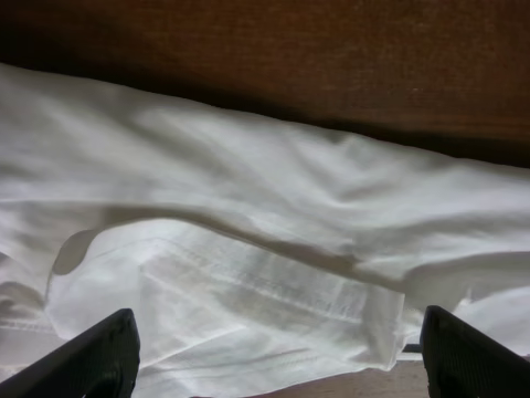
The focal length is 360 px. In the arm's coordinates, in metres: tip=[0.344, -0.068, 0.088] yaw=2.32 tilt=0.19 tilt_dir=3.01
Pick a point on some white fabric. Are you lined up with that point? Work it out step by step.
White fabric: pixel (277, 233)
Going straight down, the gripper lands at: (254, 209)
Offset right in the picture ≈ 0.013 m
Offset up in the picture ≈ -0.014 m
Picture right, in the arm's axes = (cos(yaw), sin(yaw)) = (cos(2.32), sin(2.32)) = (-0.681, 0.732)
Picture up, in the arm's axes = (-sin(yaw), cos(yaw)) = (-0.732, -0.681)
Move = offset right × picture right + offset up × picture up = 0.013 × (-0.681, 0.732) + (-0.014) × (-0.732, -0.681) = (0.001, 0.019) m
Goal = tip + move = (0.344, -0.068) + (0.001, 0.019) = (0.345, -0.049) m
Distance to move = √(0.001² + 0.019²) = 0.019 m
Lined up (within 0.02 m)? 0.019 < 0.02, so yes
